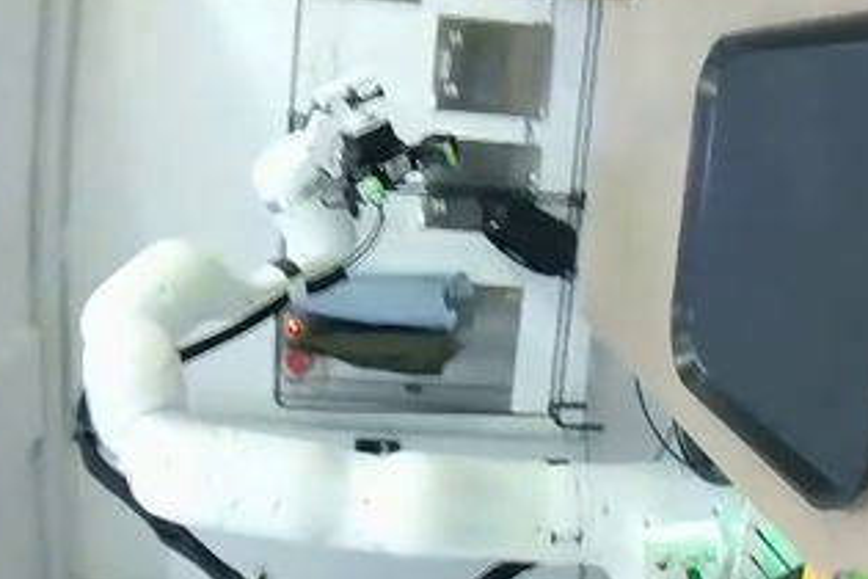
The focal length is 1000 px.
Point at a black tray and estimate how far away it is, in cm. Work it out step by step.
Location: (817, 111)
Endpoints: (775, 470), (826, 21)
Span in pixels = sqrt((826 - 775)**2 + (470 - 21)**2) = 452 px
Real span ~ 26.5 cm
Depth = focal length * real span / span in pixels = 1000 * 26.5 / 452 = 58.6 cm
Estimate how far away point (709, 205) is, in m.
0.76
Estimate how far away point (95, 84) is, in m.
4.00
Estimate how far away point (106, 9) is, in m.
3.92
